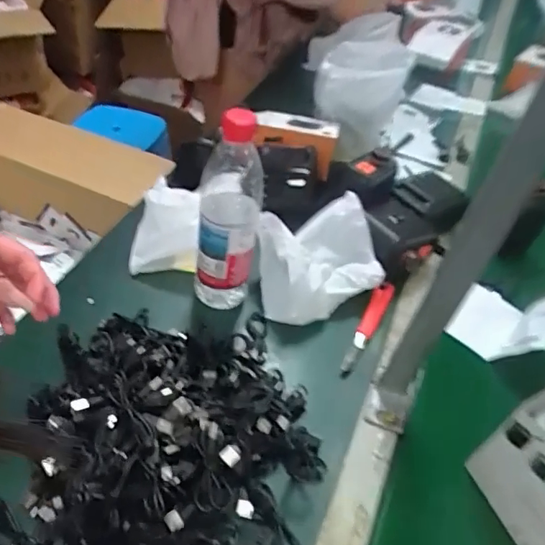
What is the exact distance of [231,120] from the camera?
1.592ft

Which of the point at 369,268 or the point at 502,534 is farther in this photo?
the point at 369,268

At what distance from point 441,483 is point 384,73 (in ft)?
2.018

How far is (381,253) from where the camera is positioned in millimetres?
673

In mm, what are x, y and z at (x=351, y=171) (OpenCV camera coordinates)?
(99, -127, 700)

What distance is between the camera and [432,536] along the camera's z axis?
488 mm

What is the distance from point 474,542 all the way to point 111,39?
1.921 meters

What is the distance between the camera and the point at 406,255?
673 millimetres

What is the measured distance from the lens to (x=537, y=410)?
0.424 m

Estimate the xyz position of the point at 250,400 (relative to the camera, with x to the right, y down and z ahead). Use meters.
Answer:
(-0.021, 0.119, 0.449)

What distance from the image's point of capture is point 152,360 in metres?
0.461

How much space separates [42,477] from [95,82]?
7.076ft

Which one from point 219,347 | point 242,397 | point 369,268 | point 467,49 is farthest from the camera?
point 467,49

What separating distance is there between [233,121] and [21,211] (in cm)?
61.8

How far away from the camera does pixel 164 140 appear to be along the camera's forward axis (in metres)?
1.652

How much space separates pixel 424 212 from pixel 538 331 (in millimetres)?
226

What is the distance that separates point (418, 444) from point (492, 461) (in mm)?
63

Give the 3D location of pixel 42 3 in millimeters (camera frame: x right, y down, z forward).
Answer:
(-858, -978, 1898)

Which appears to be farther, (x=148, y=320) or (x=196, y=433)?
(x=148, y=320)

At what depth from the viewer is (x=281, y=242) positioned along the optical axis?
0.602 metres

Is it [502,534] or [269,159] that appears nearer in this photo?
[502,534]

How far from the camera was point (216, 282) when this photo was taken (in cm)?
57.9

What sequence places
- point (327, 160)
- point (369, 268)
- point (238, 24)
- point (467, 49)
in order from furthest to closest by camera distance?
1. point (467, 49)
2. point (238, 24)
3. point (327, 160)
4. point (369, 268)
